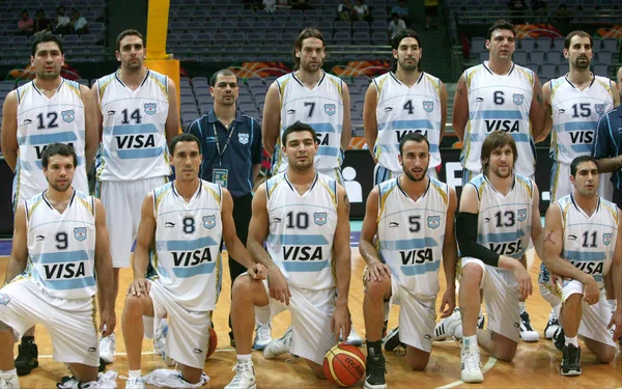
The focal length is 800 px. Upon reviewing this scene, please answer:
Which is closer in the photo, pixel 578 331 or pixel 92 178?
pixel 578 331

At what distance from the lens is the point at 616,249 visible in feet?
18.0

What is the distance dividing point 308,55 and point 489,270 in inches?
79.1

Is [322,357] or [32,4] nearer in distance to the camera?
[322,357]

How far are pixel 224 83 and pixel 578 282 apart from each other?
9.24 ft

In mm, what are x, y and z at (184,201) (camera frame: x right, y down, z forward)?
(-808, 46, 5082)

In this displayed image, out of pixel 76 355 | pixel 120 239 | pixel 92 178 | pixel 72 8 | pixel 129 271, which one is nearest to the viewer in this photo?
pixel 76 355

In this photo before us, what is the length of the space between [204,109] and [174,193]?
10.4 m

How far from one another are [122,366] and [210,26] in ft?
45.7

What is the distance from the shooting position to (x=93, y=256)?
5.00 metres

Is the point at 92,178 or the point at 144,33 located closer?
the point at 92,178

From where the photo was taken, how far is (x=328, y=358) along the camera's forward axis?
495 centimetres

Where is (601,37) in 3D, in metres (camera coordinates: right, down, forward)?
(6.42, -3.46, 17.62)

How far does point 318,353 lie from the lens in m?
5.11

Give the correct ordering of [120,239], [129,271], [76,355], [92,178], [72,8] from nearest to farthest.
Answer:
[76,355], [120,239], [129,271], [92,178], [72,8]

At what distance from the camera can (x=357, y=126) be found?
13.9 m

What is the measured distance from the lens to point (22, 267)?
16.3ft

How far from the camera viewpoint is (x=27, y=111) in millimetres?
5598

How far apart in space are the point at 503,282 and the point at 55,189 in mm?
2998

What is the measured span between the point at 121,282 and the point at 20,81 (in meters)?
8.83

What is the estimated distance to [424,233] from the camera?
5309 mm

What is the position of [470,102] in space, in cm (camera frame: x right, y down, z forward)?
(122, -71, 614)

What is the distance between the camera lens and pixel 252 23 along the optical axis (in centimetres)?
1836
